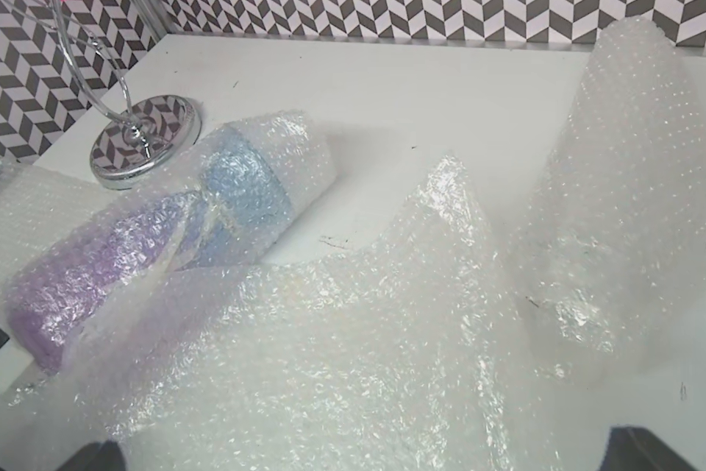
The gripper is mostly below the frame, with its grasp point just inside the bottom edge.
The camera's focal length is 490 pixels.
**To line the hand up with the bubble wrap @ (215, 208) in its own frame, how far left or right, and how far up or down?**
Move 8.2 centimeters to the left and 11.4 centimeters down.

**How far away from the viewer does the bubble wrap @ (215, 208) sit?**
Roughly 39.9 centimeters.

